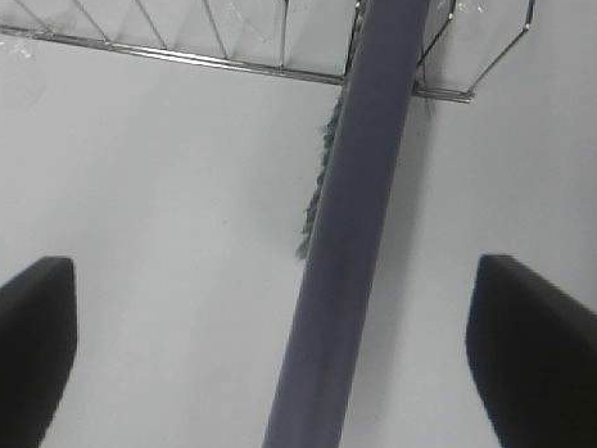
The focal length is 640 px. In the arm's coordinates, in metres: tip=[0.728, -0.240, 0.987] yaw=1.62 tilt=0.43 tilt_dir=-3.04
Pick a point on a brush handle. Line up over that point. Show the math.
Brush handle: pixel (307, 413)
Spot straight below the gripper: (273, 216)
Error right in the picture ≈ 0.013 m
Error up in the picture ≈ -0.066 m
Picture right, in the arm's axes = (cos(yaw), sin(yaw)) = (cos(1.62), sin(1.62)) = (-0.049, 0.999)
Picture up, in the arm's axes = (-sin(yaw), cos(yaw)) = (-0.999, -0.049)
Move = error right × picture right + error up × picture up = 0.013 × (-0.049, 0.999) + (-0.066) × (-0.999, -0.049) = (0.065, 0.016) m
Goal = tip + move = (0.728, -0.240) + (0.065, 0.016) = (0.793, -0.224) m
Distance to move = √(0.065² + 0.016²) = 0.067 m
Lined up before the move (within 0.02 m)? 0.067 ≥ 0.02, so no
